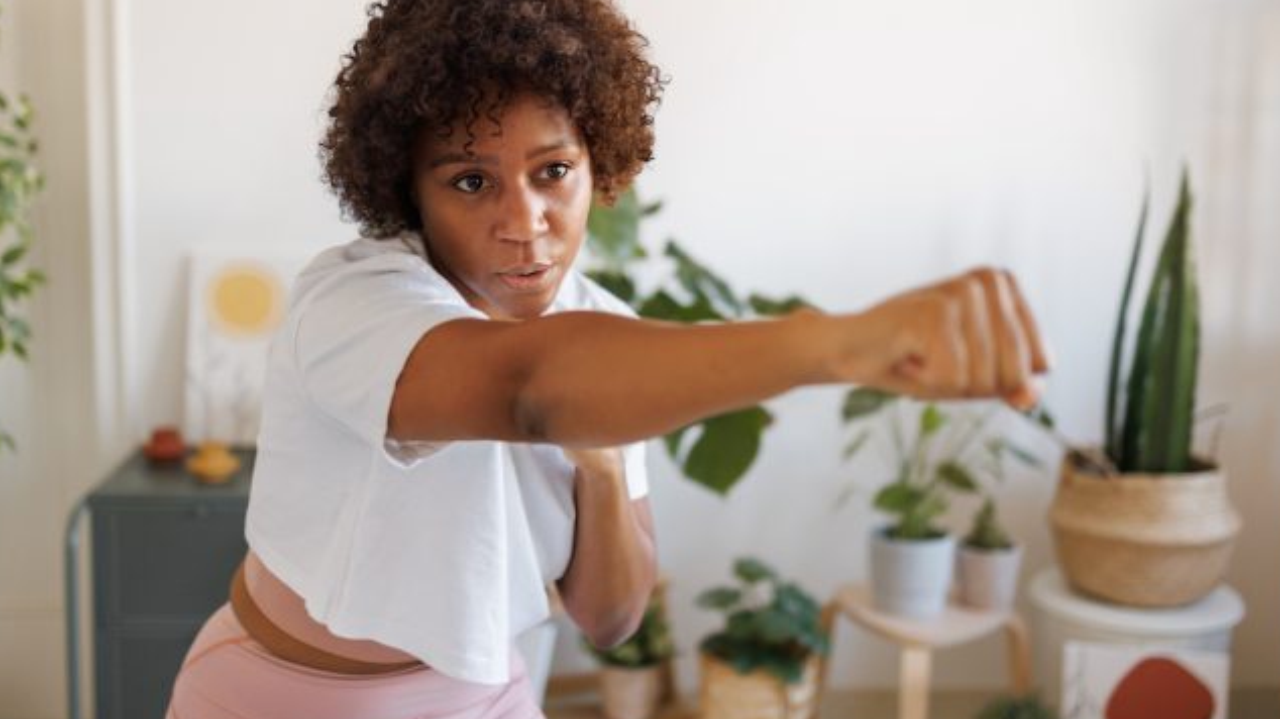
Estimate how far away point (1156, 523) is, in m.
3.043
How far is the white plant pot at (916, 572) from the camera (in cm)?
301.0
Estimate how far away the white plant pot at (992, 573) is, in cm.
306.8
